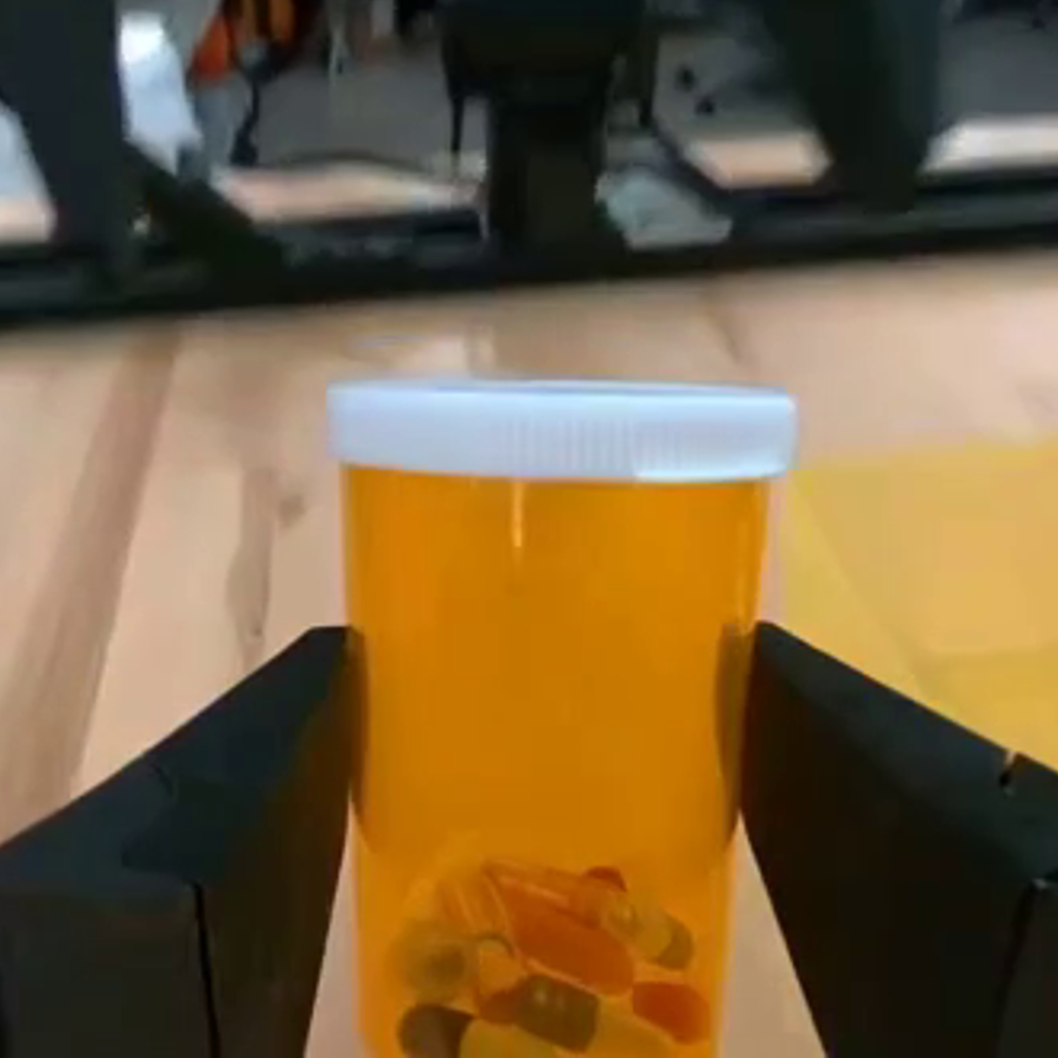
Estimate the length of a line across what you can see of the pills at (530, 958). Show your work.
Actual size ≈ 2.7 cm
Endpoints: (391, 958), (692, 958)
Size in the image = 692 − 391 = 301 px
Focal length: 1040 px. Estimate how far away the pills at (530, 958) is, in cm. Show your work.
Distance from the camera = focal length × actual size / size in the image = 1040 × 2.7 / 301 = 9.3 cm
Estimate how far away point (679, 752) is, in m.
0.091
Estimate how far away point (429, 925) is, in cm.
9.4
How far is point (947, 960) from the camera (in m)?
0.066
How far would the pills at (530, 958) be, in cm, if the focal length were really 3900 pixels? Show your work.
Distance from the camera = focal length × actual size / size in the image = 3900 × 2.7 / 301 = 35.0 cm
